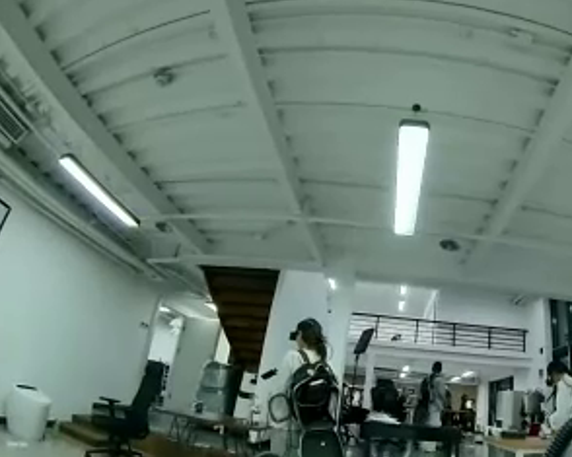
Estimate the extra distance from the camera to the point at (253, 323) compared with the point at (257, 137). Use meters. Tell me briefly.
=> Estimated 2.17 m.
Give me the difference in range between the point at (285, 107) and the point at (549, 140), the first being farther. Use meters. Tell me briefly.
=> About 0.86 m further away.
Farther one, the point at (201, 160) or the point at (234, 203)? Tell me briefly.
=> The point at (234, 203).
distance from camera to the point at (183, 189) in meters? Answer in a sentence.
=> I'd estimate 3.56 m.
